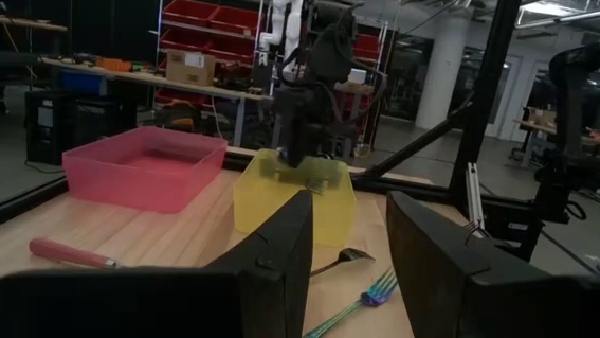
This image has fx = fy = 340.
The horizontal offset in the image from the tool tip to the blue-handled fork at [378, 295] is 51 millimetres to the right.
Aiming the end effector at the blue-handled fork at [378, 295] requires, in the camera image, a move down.
